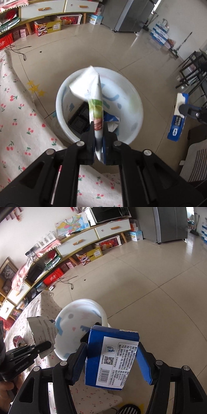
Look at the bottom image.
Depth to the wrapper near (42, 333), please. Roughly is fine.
0.19 metres
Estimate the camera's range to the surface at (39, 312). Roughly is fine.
0.36 metres
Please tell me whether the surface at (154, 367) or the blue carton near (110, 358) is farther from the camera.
the blue carton near (110, 358)
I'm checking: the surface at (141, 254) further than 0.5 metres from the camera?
yes
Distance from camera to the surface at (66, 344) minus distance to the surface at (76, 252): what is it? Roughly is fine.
-0.71 metres
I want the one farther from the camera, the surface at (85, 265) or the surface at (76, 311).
the surface at (85, 265)
